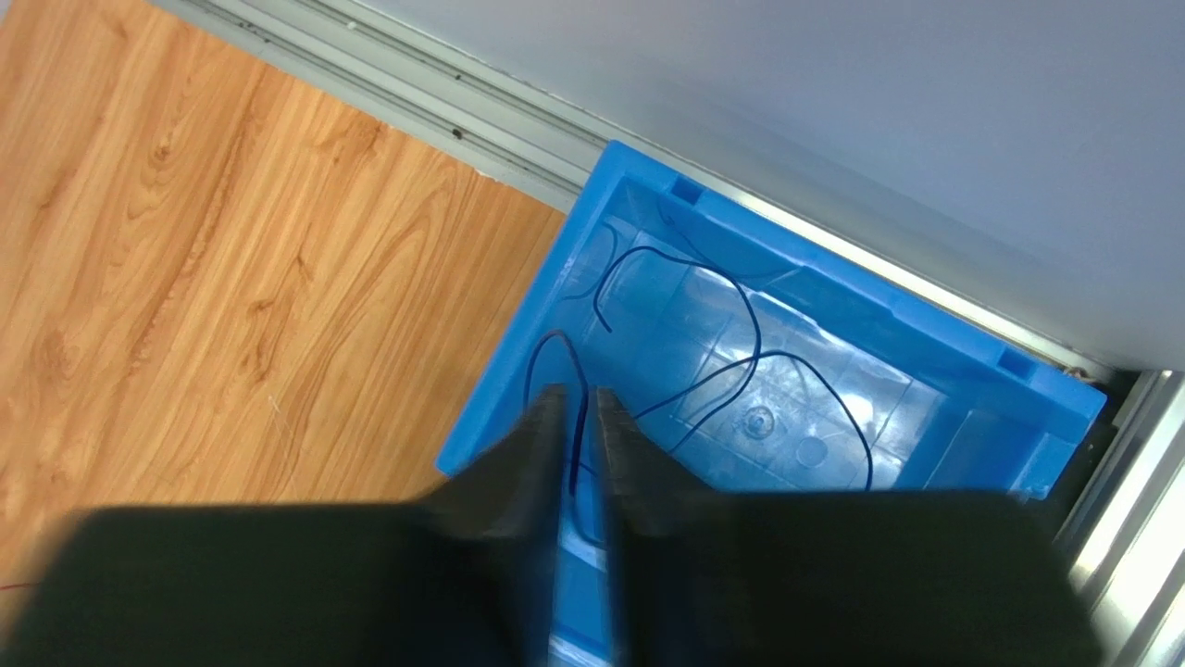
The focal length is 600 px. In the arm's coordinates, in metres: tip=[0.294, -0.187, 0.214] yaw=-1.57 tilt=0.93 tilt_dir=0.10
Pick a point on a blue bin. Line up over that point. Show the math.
Blue bin: pixel (960, 418)
Going straight down, the gripper lands at: (637, 374)
Gap right in the picture ≈ 0.173 m
Gap up in the picture ≈ -0.025 m
Picture right, in the arm's axes = (cos(yaw), sin(yaw)) = (cos(-1.57), sin(-1.57)) = (0.001, -1.000)
Picture up, in the arm's axes = (-sin(yaw), cos(yaw)) = (1.000, 0.001)
Move = gap right * picture right + gap up * picture up = 0.173 * (0.001, -1.000) + (-0.025) * (1.000, 0.001) = (-0.025, -0.173) m
New position = tip + move = (0.294, -0.187) + (-0.025, -0.173) = (0.269, -0.360) m
Distance to move = sqrt((-0.025)^2 + (-0.173)^2) = 0.175 m
Already lined up (within 0.02 m)? 0.175 >= 0.02, so no
